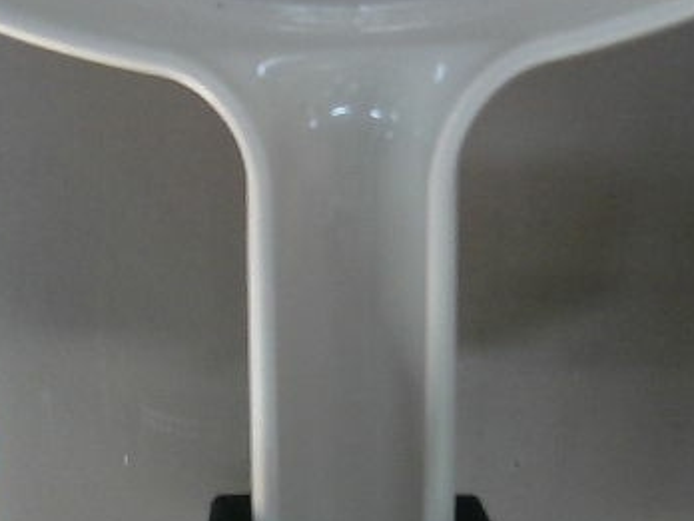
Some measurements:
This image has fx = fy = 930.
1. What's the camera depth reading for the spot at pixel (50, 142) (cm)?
about 21 cm
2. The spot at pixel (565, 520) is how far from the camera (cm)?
about 22 cm
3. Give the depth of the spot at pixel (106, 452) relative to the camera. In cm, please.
about 22 cm
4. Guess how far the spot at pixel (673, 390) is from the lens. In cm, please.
about 21 cm
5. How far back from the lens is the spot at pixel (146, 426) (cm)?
about 22 cm
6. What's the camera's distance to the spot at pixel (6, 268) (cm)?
about 21 cm
